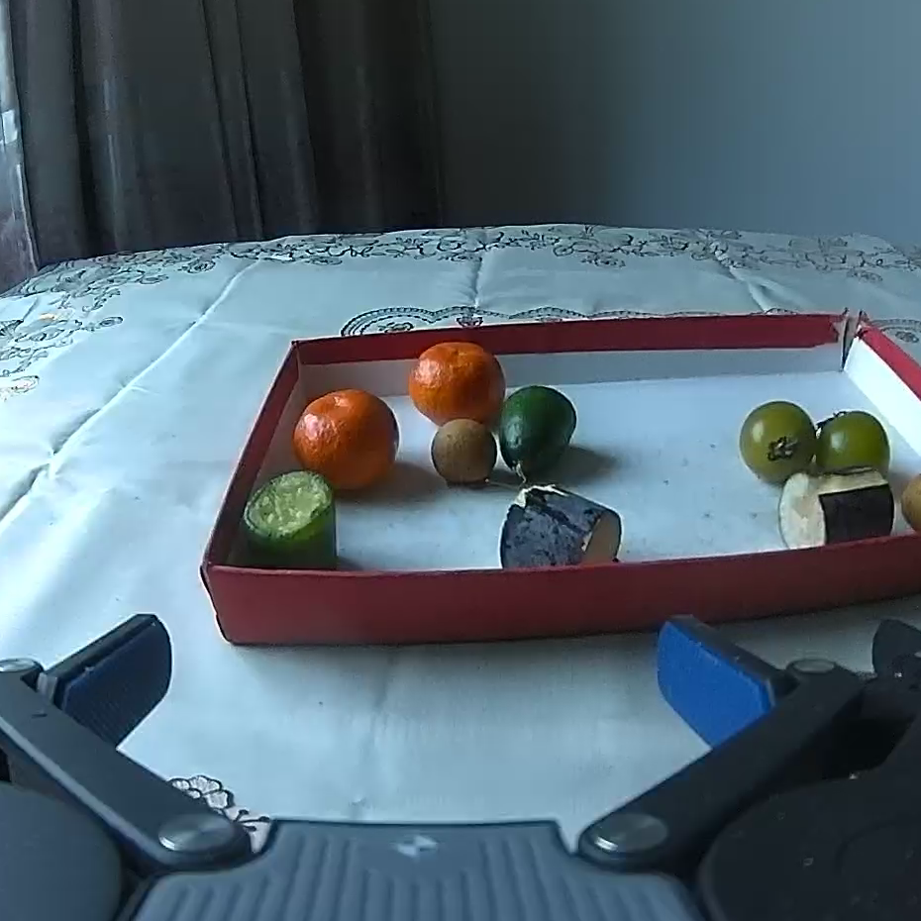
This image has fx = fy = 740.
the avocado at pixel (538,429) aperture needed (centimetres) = 3.2
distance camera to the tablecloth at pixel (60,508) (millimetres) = 317
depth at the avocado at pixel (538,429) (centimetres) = 30.5
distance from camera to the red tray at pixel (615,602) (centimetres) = 22.0
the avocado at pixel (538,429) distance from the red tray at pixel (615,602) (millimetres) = 102
